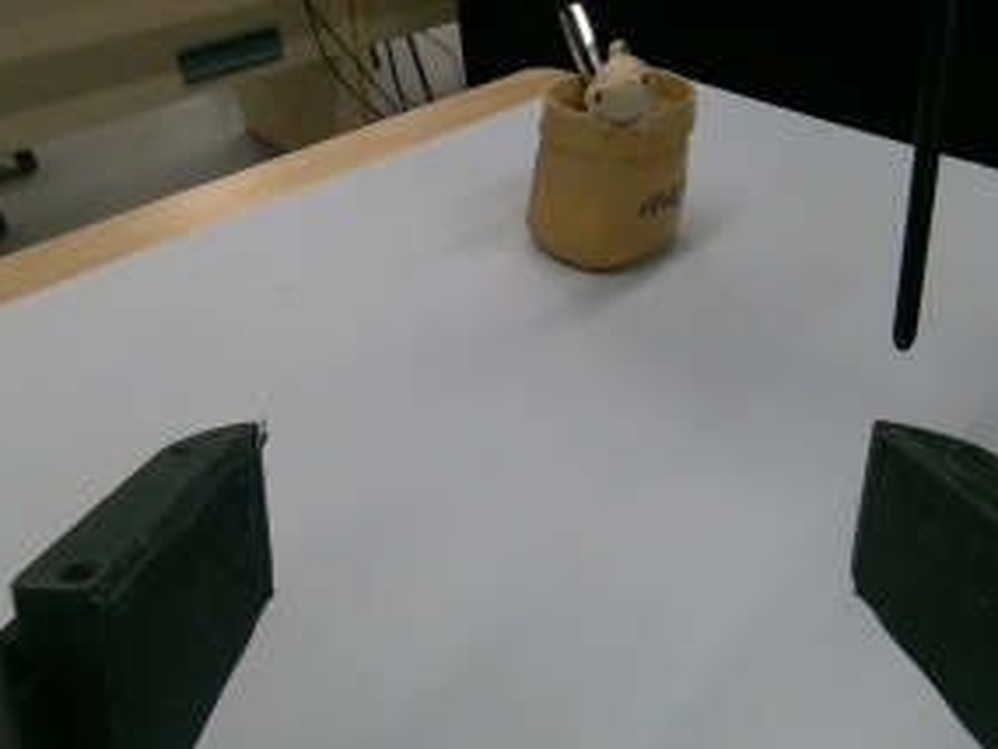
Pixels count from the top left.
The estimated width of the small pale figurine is 2.6 cm.
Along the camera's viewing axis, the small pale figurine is 32.6 cm out.
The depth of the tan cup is 35.6 cm.
